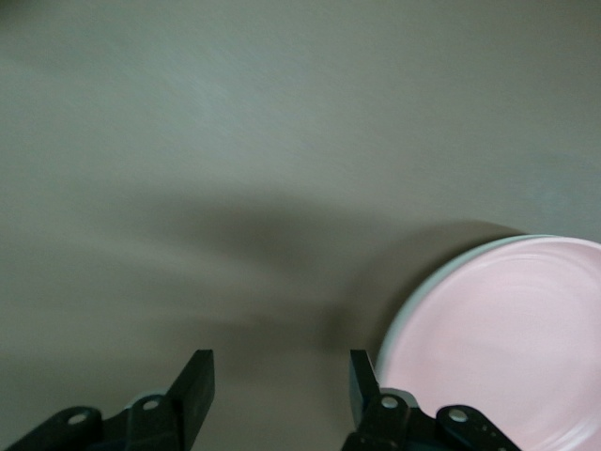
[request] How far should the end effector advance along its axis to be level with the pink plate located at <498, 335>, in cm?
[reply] 8.3 cm forward.
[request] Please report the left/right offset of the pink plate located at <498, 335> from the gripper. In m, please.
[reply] Looks like 0.144 m right.
